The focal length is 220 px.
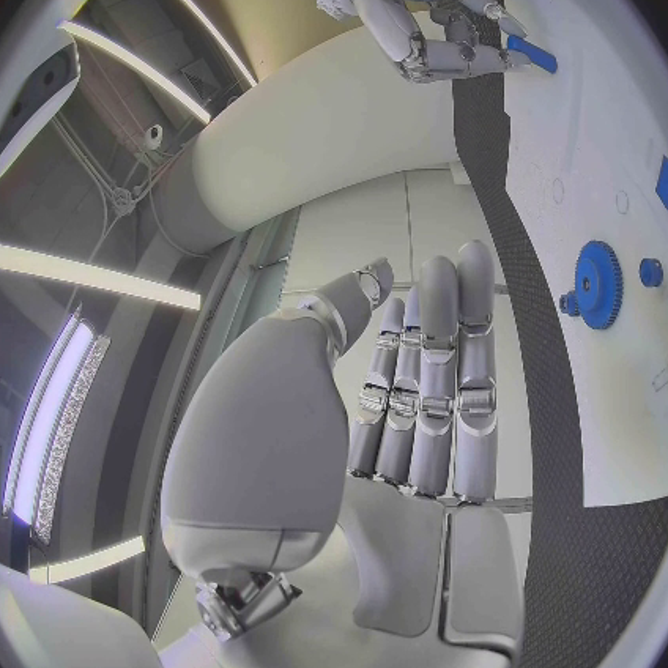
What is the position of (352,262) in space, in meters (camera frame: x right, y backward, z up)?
(0.113, -1.316, 0.360)

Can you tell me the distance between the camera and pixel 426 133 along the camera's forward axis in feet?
3.033

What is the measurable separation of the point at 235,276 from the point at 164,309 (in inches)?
29.63

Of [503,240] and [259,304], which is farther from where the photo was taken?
[259,304]

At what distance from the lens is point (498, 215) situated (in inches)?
12.89

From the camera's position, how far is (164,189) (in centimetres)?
128.1

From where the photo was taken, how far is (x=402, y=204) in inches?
53.14

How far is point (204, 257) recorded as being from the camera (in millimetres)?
2070

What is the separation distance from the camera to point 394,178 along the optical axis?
4.845 ft

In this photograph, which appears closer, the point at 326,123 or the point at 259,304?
the point at 326,123

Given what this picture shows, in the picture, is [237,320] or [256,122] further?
[237,320]

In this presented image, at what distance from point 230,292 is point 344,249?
124.7 centimetres

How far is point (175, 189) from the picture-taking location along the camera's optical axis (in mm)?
1257

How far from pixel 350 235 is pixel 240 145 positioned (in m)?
0.853

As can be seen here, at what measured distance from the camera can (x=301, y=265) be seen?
1491 millimetres

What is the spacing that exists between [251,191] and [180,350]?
1.202 meters

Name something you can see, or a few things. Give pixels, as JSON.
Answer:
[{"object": "blue gear", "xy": [594, 282]}]

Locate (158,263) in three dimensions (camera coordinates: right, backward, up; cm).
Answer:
(-151.0, -146.0, 51.3)
